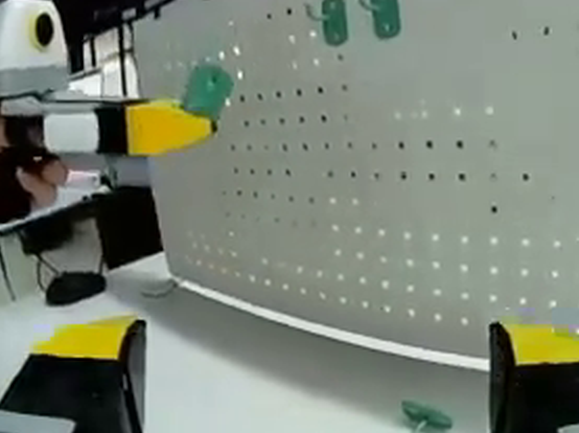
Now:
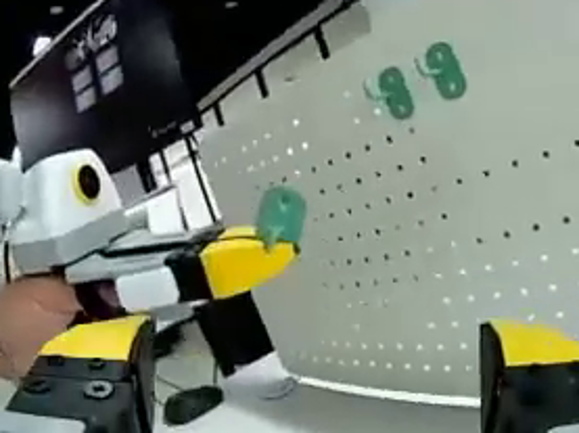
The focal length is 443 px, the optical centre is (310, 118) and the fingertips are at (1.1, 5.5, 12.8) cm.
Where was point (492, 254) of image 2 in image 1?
[388, 193]
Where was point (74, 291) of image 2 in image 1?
[4, 126]
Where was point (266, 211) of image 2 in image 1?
[194, 85]
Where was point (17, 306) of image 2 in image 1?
out of view
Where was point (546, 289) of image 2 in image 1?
[429, 238]
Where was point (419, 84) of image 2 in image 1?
[357, 16]
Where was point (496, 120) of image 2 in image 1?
[422, 68]
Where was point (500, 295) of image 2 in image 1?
[385, 234]
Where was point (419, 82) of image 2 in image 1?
[358, 14]
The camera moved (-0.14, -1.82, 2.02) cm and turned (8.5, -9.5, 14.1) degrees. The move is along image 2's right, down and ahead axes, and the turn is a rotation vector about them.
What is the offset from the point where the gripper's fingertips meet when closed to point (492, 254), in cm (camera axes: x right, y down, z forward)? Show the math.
In image 1: (388, 193)
Lens distortion: too large to triangulate
Estimated depth: about 32.5 cm
Right of the camera: about 14.7 cm
Down from the camera: about 11.0 cm
Offset = (right, down, depth) - fingertips = (14.7, 11.0, 32.5) - (1.1, 5.5, 12.8) = (13.6, 5.5, 19.7) cm
Between the fingers? no
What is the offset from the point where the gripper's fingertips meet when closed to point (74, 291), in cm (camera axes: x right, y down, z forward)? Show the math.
In image 1: (4, 126)
Lens distortion: too large to triangulate
Estimated depth: about 21.7 cm
Right of the camera: about -13.7 cm
Down from the camera: about 10.1 cm
Offset = (right, down, depth) - fingertips = (-13.7, 10.1, 21.7) - (1.1, 5.5, 12.8) = (-14.8, 4.6, 8.9) cm
Between the fingers? no
